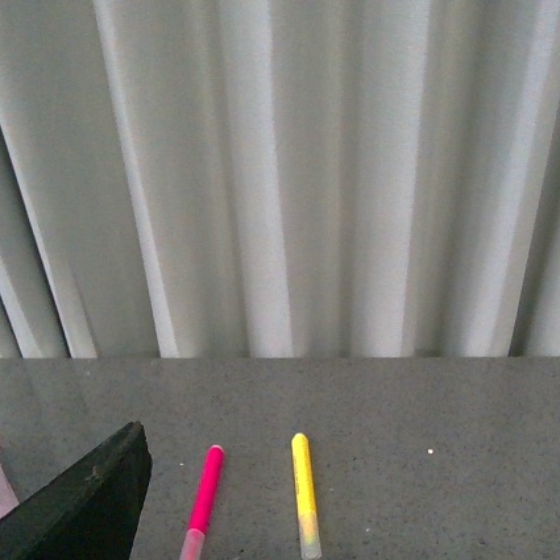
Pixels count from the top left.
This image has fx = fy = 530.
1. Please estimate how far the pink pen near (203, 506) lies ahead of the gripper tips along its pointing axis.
22.8 cm forward.
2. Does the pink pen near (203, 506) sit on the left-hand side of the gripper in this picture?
yep
